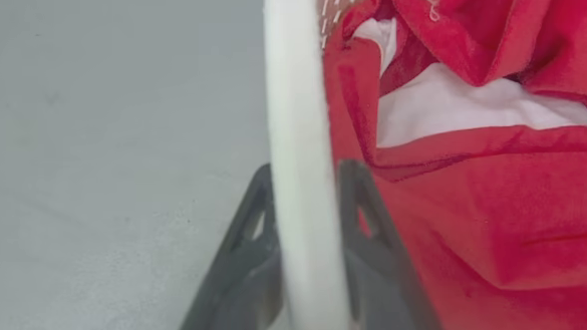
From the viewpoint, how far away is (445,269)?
21.0 centimetres

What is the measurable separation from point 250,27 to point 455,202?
0.159 m

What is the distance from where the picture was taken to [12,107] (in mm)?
303

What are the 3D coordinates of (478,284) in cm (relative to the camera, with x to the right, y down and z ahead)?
(8.3, 5.4, 21.9)

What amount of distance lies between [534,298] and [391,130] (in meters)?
0.100

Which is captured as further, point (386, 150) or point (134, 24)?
point (134, 24)

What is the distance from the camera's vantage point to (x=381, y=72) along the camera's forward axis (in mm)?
228

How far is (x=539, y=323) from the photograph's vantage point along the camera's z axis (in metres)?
0.215

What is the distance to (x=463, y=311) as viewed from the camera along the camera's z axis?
0.707ft

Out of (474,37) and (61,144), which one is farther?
(61,144)

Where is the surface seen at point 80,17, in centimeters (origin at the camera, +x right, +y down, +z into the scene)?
(-13.0, -9.1, 30.5)

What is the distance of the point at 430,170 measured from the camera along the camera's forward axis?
220mm

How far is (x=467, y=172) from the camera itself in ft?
0.705

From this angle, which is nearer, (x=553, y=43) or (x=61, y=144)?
(x=553, y=43)

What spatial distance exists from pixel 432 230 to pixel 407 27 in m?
0.092

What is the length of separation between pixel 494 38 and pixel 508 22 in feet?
0.057

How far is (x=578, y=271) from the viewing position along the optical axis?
0.207 meters

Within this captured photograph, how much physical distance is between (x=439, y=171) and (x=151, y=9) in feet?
0.654

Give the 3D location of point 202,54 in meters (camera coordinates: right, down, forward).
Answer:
(-0.054, -0.066, 0.294)

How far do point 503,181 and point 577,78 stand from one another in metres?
0.057

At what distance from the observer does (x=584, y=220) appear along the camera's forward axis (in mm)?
212
